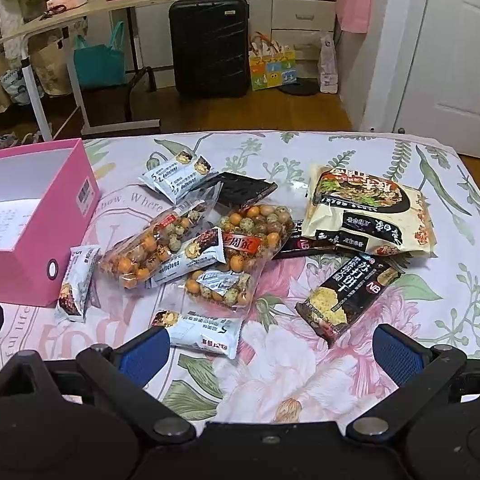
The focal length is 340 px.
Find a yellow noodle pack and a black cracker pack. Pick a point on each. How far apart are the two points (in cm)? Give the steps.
Yellow noodle pack: pixel (365, 216), depth: about 36.8 cm
Black cracker pack: pixel (347, 297), depth: about 35.4 cm
Offset across the image: about 9.3 cm
Depth offset = 36.8 - 35.4 = 1.4 cm
Straight-line distance = sqrt(offset across the image^2 + depth offset^2) = sqrt(9.3^2 + 1.4^2) = 9.4 cm
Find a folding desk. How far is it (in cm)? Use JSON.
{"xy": [91, 5], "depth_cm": 73.9}
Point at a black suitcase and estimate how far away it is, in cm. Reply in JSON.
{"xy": [210, 46], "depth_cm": 133.6}
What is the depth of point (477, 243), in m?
0.416
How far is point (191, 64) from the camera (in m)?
1.397
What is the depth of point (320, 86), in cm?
165.4
